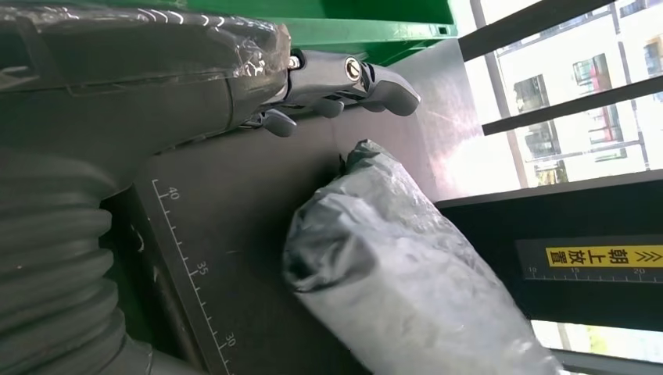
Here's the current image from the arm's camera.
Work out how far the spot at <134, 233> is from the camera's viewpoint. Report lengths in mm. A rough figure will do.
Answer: 166
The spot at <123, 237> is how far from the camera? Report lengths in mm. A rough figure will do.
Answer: 163
